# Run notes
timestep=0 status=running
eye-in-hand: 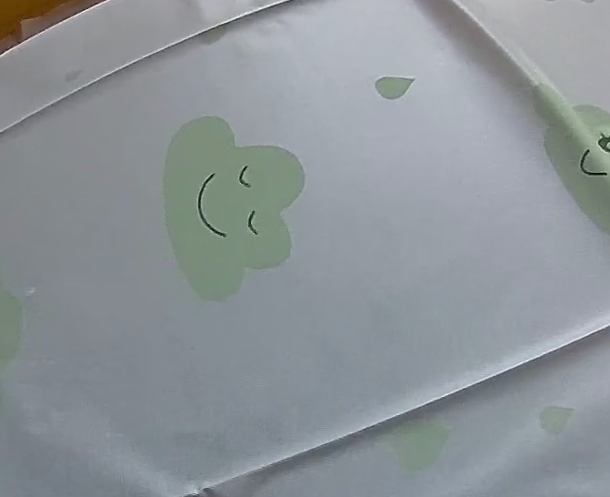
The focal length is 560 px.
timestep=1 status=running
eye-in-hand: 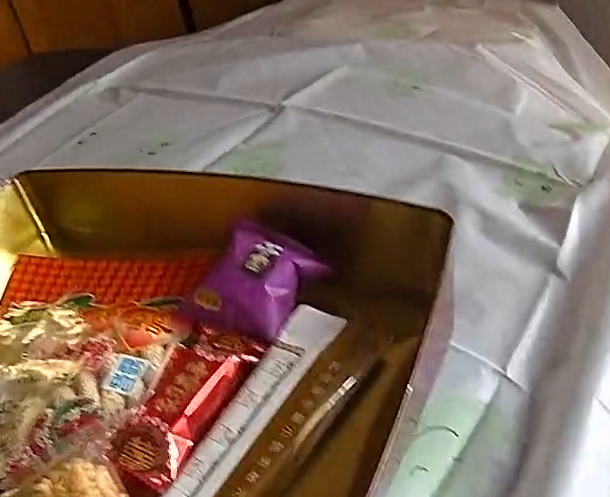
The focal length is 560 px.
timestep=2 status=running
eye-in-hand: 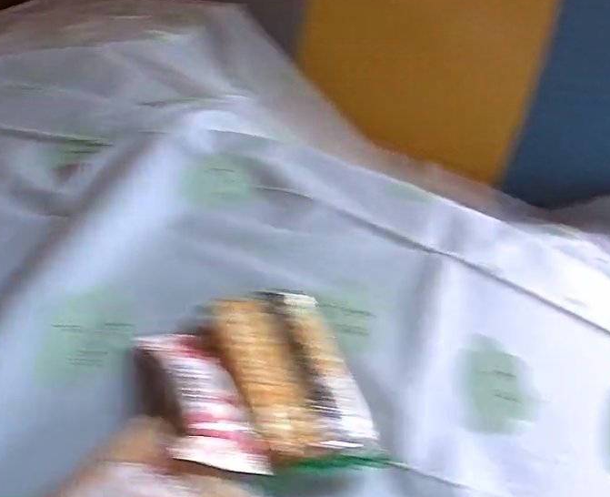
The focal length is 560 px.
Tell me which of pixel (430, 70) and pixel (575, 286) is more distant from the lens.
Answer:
pixel (430, 70)
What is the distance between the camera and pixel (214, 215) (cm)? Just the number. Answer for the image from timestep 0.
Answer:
17.0
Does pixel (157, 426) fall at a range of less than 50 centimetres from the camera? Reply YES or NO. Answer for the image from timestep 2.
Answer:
YES.
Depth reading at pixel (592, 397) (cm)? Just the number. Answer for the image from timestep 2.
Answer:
30.4
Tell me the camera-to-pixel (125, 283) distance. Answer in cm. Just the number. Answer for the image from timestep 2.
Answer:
29.0
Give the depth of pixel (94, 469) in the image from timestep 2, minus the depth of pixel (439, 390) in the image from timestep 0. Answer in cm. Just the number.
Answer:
5.3
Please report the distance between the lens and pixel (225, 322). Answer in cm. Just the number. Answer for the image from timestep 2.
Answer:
26.2
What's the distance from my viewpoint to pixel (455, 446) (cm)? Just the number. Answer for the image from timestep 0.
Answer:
12.3
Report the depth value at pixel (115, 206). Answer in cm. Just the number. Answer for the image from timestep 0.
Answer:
17.9
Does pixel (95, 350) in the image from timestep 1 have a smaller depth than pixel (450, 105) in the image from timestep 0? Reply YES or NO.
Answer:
NO.
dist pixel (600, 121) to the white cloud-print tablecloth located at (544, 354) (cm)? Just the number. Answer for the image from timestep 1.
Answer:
31.1
